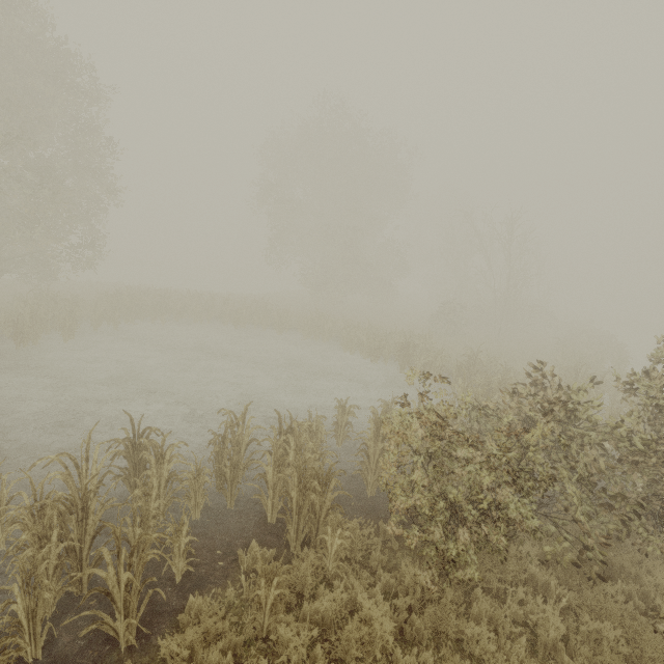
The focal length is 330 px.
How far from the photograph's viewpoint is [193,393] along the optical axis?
1185 centimetres

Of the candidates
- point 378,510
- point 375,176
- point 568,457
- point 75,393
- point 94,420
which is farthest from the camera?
point 375,176

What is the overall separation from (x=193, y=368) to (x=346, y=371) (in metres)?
6.92

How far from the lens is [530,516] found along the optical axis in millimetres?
4418

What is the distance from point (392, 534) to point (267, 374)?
9646 mm

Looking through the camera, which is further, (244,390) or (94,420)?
(244,390)

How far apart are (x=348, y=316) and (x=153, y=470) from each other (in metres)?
25.6

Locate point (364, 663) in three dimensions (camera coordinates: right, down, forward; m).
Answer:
(0.40, 4.01, 4.02)

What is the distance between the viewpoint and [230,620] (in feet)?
15.2

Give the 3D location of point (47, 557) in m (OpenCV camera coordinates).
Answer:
(-3.68, 2.92, 4.29)

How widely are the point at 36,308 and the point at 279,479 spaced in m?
15.5

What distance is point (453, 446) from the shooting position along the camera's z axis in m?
5.53

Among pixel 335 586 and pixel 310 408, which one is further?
pixel 310 408

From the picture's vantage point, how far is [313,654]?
13.7 feet

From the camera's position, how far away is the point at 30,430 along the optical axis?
8.55m

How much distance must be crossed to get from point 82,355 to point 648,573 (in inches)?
737

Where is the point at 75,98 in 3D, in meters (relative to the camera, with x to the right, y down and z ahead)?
(-11.98, -10.91, 15.48)

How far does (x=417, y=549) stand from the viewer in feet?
20.5

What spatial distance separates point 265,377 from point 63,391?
681 centimetres

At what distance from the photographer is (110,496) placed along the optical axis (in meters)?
6.68

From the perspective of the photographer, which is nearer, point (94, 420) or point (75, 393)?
point (94, 420)

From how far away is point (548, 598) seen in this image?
17.5 ft

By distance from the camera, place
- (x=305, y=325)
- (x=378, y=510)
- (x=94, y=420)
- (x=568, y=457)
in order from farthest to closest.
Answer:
(x=305, y=325) > (x=94, y=420) > (x=378, y=510) > (x=568, y=457)
